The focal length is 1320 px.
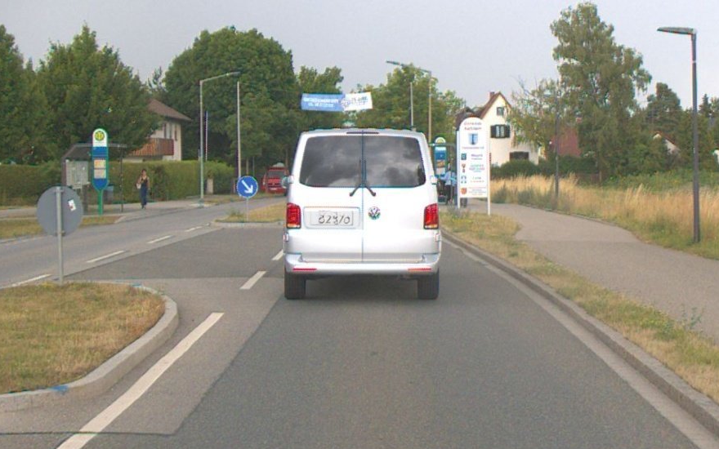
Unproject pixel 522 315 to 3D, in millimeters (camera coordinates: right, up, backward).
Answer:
(1737, -924, -14065)

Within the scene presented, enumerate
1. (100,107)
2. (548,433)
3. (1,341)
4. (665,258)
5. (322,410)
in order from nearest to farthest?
(548,433)
(322,410)
(1,341)
(665,258)
(100,107)

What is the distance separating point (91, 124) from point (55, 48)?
12.1 ft

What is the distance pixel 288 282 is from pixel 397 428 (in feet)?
34.2

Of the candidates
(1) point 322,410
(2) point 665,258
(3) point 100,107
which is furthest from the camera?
(3) point 100,107

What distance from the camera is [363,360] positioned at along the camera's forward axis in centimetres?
1076

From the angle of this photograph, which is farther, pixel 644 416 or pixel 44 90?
pixel 44 90

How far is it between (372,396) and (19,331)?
4666mm

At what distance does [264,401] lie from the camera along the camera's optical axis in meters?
8.90

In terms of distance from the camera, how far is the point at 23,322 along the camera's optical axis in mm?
13126

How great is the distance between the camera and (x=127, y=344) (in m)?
11.2

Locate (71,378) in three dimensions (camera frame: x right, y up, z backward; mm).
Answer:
(-2044, -1039, -9500)

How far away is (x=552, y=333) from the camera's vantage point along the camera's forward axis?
12495mm

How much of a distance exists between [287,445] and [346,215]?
24.7 feet

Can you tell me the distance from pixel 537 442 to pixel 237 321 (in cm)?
650

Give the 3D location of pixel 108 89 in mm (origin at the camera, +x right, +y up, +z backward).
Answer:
(-10160, 5231, -53602)

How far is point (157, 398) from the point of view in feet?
29.7

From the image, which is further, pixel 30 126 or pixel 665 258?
pixel 30 126

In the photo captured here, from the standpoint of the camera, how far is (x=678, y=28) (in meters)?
25.1

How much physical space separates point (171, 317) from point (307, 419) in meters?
4.91

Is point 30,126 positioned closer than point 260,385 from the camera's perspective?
No

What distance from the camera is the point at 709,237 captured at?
25494 mm

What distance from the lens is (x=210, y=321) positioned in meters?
13.6
